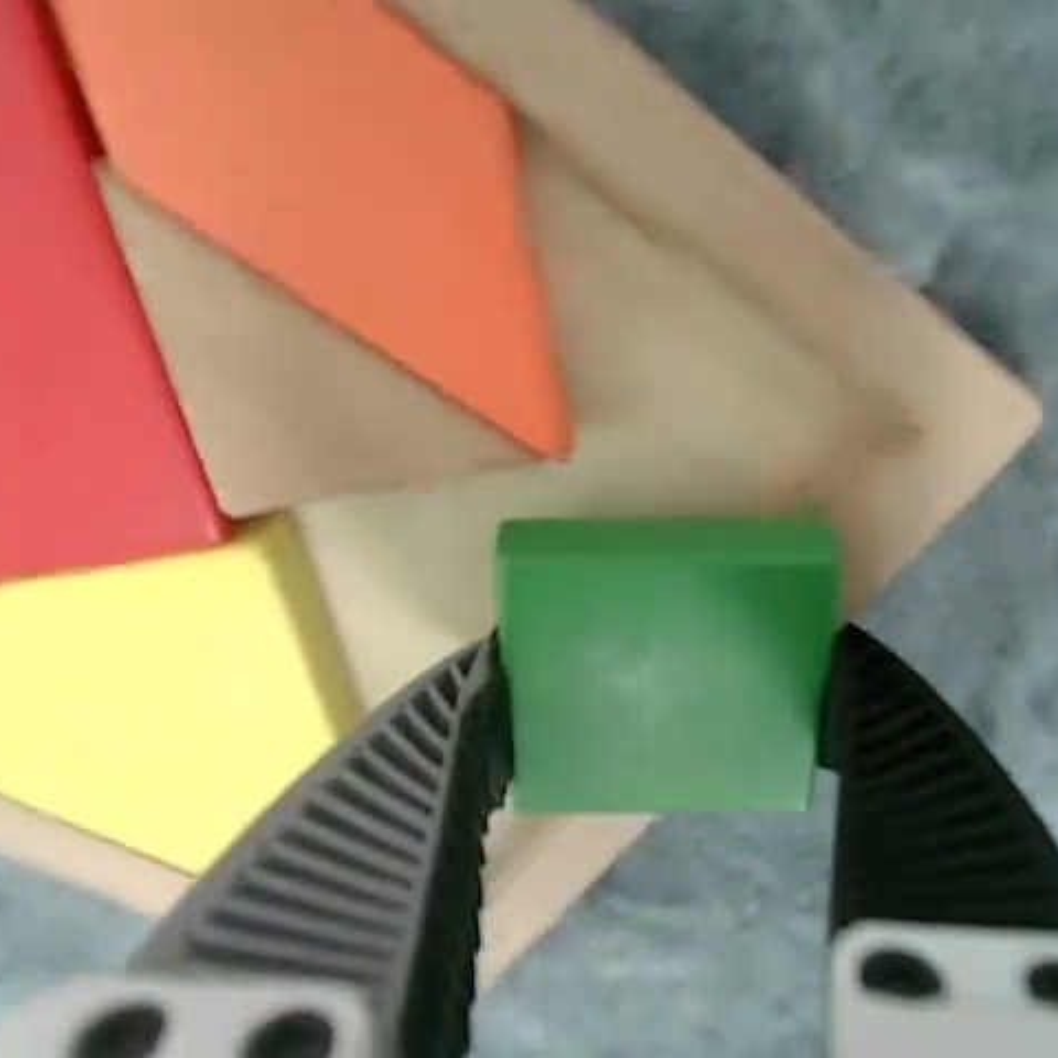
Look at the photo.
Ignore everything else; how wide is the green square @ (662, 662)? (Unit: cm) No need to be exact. 4 centimeters
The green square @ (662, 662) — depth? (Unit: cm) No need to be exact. 11 centimeters
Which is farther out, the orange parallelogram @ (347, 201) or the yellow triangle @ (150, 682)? the yellow triangle
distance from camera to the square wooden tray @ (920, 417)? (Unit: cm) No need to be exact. 11 centimeters
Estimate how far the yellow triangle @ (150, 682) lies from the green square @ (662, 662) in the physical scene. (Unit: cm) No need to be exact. 6 centimeters
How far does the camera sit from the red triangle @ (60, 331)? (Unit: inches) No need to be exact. 4 inches
